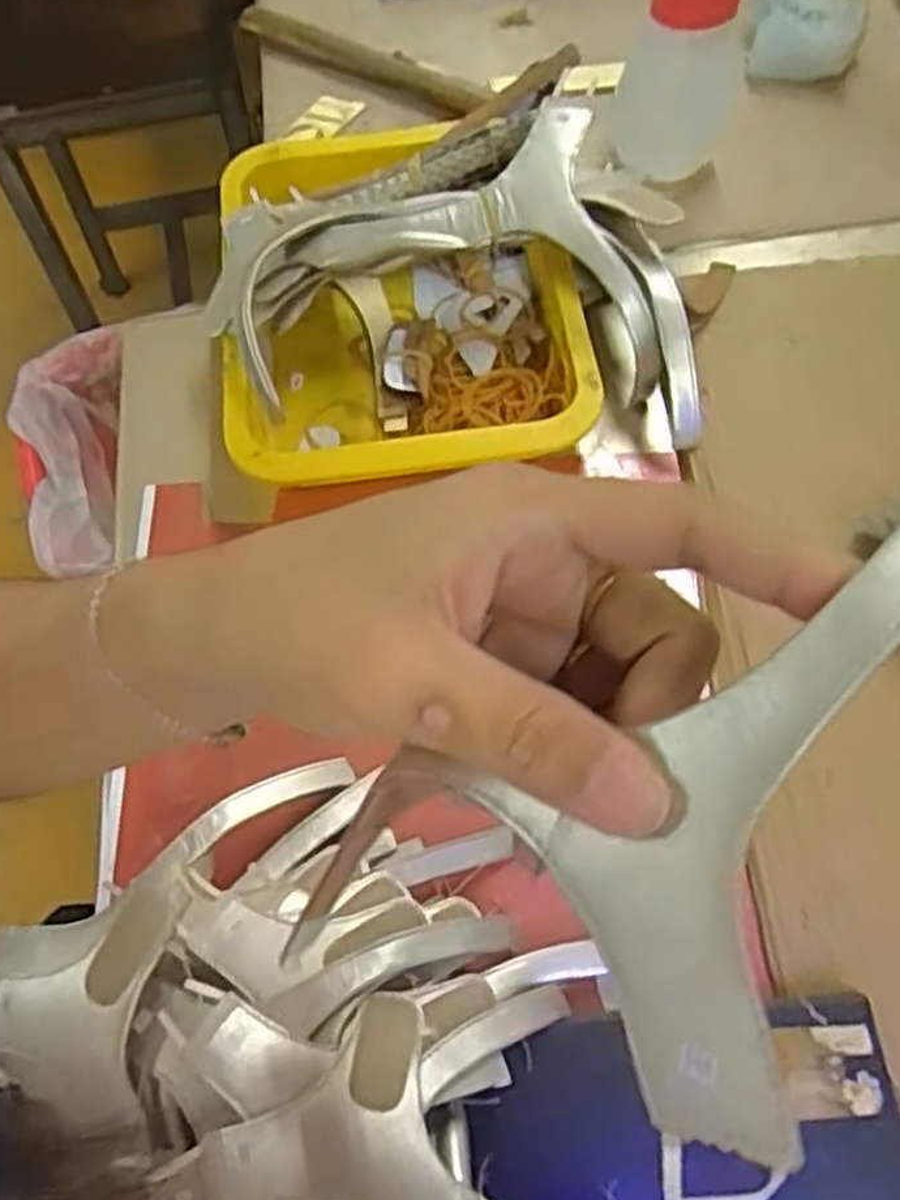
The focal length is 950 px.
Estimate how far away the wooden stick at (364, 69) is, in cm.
69.2
